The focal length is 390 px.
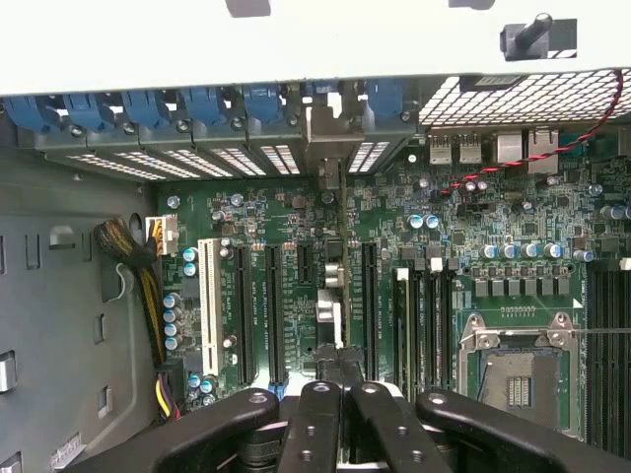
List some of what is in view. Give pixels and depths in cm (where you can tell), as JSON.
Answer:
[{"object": "motherboard", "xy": [514, 226], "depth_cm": 24.7}, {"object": "gpu", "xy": [330, 297]}]

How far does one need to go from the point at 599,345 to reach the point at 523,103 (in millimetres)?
171

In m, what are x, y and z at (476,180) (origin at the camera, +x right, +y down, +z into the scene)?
(0.102, -0.038, 0.243)

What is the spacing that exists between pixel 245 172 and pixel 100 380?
135mm

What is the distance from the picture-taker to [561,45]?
9.9 centimetres

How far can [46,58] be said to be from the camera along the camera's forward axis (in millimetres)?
101

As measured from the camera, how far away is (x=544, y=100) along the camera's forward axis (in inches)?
6.75

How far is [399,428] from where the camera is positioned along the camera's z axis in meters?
0.09

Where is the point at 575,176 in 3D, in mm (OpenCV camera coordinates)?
(166, -41, 244)

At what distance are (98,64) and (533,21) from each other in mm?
110

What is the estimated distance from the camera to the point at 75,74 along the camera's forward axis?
0.332ft

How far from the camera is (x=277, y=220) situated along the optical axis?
0.25 meters

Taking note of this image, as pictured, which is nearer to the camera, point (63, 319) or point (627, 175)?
point (63, 319)

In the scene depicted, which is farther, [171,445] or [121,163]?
[121,163]

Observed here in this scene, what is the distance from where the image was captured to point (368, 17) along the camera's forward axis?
3.91 inches

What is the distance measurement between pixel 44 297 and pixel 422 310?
0.667 feet

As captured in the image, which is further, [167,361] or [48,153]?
[167,361]

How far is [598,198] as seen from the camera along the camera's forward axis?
245 mm
